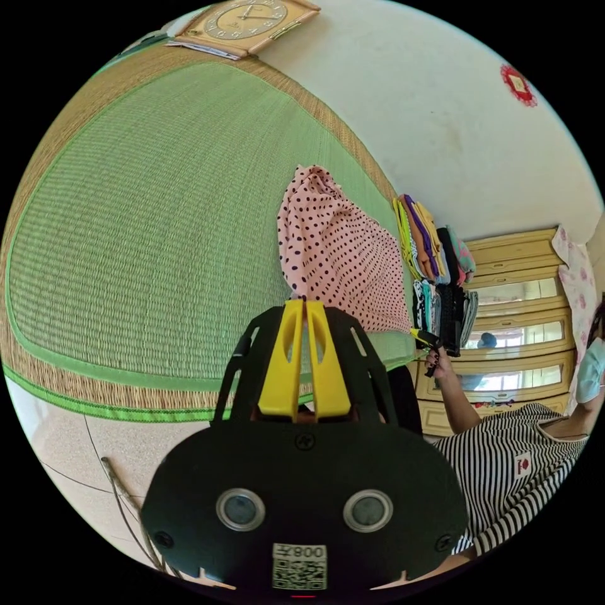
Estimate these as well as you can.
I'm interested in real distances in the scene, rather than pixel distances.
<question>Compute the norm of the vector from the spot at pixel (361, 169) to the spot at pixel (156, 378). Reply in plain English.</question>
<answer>Around 81.1 cm, point to point.</answer>
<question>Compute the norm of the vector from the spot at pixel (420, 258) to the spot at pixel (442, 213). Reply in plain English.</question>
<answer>Around 76.0 cm, point to point.</answer>
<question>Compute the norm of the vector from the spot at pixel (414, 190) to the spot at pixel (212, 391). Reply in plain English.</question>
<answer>Around 135.7 cm, point to point.</answer>
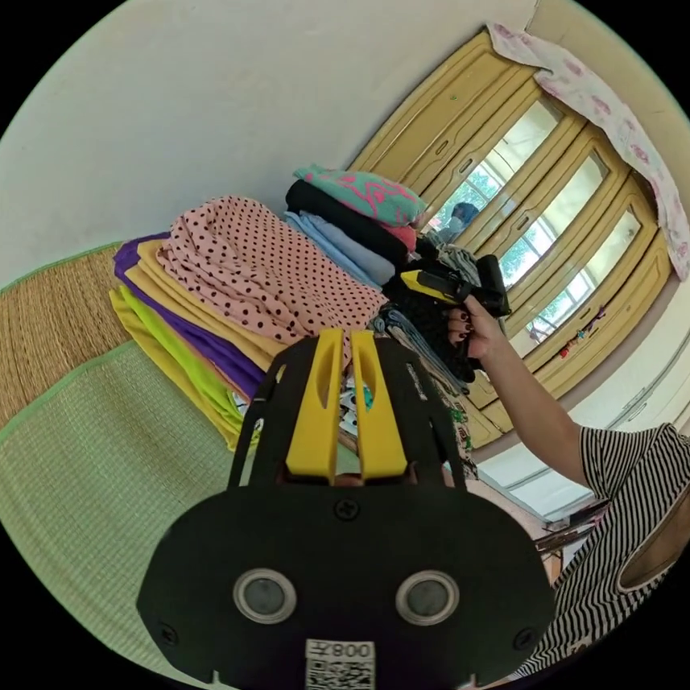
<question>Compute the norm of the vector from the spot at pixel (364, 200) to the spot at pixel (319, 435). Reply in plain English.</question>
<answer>Around 59.4 cm, point to point.</answer>
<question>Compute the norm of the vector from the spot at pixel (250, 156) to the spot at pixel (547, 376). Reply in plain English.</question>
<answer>Around 173.2 cm, point to point.</answer>
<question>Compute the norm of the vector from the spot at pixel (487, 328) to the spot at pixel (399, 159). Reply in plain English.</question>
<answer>Around 94.0 cm, point to point.</answer>
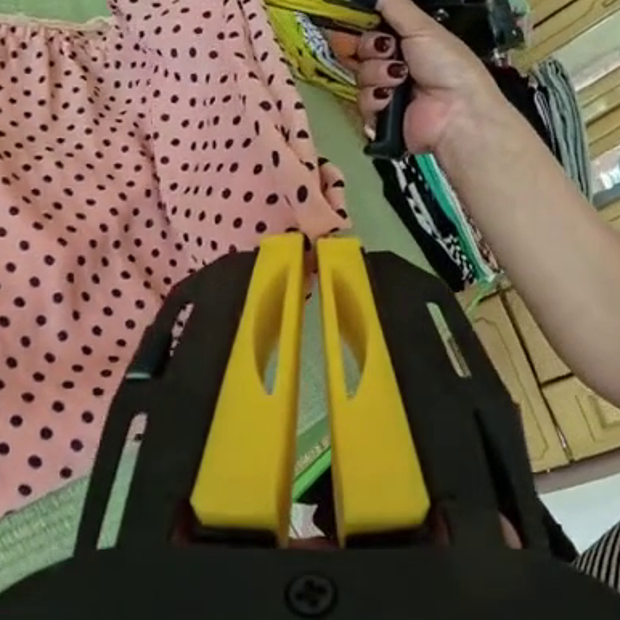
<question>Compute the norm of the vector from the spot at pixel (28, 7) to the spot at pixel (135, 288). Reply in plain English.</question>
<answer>Around 30.1 cm, point to point.</answer>
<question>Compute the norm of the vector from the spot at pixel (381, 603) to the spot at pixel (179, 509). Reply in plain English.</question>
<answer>Around 3.4 cm, point to point.</answer>
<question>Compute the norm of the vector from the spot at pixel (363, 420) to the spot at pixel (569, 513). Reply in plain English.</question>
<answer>Around 207.1 cm, point to point.</answer>
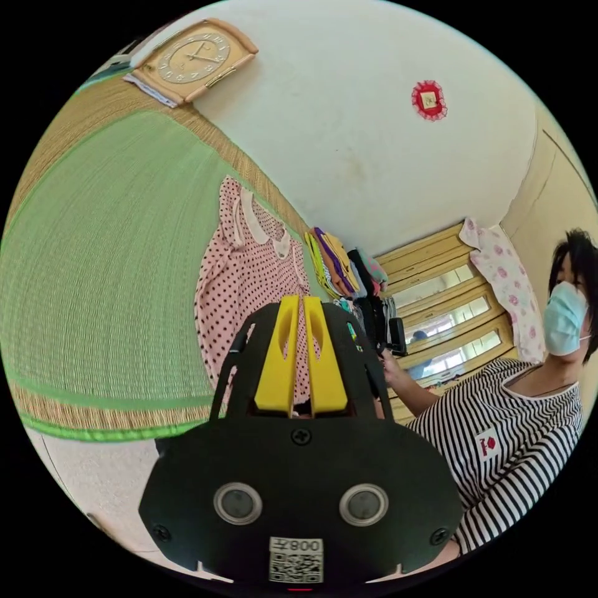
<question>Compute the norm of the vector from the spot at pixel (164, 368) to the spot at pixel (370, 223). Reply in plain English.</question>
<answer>Around 158.9 cm, point to point.</answer>
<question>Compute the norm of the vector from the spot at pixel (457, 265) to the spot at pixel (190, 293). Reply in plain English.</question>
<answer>Around 217.0 cm, point to point.</answer>
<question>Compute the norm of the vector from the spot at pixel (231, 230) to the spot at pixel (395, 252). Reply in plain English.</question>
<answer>Around 186.0 cm, point to point.</answer>
